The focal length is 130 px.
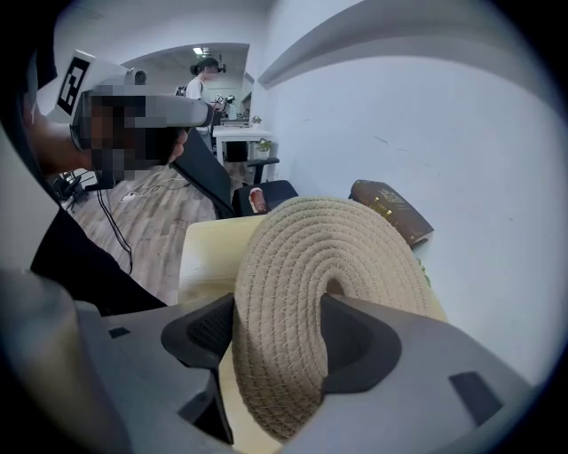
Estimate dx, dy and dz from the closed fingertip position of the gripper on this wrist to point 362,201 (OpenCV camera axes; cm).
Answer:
(22.5, -12.5, 22.6)

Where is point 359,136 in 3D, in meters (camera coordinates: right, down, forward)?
(0.309, -0.369, 0.435)

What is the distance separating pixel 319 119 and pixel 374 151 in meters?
0.421

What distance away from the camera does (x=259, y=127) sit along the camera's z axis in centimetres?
130.5

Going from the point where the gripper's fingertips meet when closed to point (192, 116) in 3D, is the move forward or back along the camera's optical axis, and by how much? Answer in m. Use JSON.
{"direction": "back", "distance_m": 0.023}

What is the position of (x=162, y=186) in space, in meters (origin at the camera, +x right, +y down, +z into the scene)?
(-1.734, -0.603, 1.530)

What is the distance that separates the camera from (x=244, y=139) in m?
1.095

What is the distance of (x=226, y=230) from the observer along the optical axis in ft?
0.989

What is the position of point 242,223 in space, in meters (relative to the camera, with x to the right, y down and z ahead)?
(-0.098, -0.013, 0.324)

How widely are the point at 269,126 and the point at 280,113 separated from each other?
0.379 meters

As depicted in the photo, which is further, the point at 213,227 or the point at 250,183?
the point at 250,183

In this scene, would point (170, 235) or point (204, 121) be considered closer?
point (204, 121)

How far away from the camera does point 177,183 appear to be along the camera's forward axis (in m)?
1.627

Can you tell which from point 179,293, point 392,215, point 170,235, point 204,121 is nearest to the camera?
point 204,121

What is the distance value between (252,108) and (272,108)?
2.328ft

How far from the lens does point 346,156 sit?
52.5 cm

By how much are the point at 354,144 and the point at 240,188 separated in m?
0.780

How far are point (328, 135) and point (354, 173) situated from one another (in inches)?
10.68

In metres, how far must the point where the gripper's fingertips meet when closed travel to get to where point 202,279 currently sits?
0.183

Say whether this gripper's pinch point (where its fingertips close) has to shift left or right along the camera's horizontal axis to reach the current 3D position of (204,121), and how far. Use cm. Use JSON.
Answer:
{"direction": "left", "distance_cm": 6.5}

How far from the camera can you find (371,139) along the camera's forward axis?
1.291 feet

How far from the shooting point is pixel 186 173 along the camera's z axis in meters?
0.369

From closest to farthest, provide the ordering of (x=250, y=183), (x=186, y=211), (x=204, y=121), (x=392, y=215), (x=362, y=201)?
1. (x=204, y=121)
2. (x=392, y=215)
3. (x=362, y=201)
4. (x=186, y=211)
5. (x=250, y=183)

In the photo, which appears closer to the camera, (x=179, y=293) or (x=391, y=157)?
(x=179, y=293)

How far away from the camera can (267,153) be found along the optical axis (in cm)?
87.3

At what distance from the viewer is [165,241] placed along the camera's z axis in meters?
1.012

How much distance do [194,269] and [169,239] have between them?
118.9 centimetres
